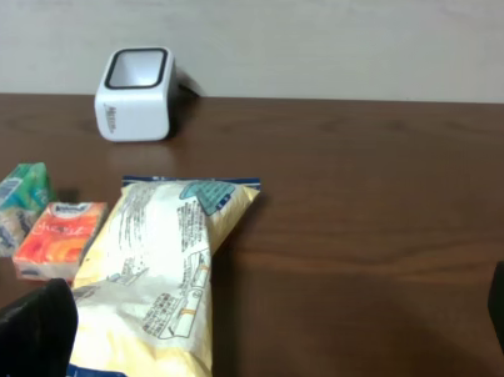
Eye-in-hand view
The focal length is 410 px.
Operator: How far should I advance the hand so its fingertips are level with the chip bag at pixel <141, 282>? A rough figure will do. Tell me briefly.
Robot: The chip bag at pixel <141, 282> is 13cm ahead.
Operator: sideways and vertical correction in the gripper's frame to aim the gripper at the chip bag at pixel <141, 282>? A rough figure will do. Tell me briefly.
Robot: You'd move 9cm to the left and 11cm down.
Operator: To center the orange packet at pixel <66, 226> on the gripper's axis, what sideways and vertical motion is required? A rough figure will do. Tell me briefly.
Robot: Move the gripper 17cm to the left and 11cm down.
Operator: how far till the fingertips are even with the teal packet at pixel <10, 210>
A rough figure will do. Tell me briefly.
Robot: Roughly 20cm.
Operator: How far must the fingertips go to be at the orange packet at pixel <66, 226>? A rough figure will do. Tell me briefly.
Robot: Distance is 29cm.
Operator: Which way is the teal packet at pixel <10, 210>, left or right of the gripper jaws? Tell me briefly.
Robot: Confirmed: left.
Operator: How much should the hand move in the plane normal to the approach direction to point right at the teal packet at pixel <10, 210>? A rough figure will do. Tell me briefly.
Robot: Move 21cm to the left and 10cm down.
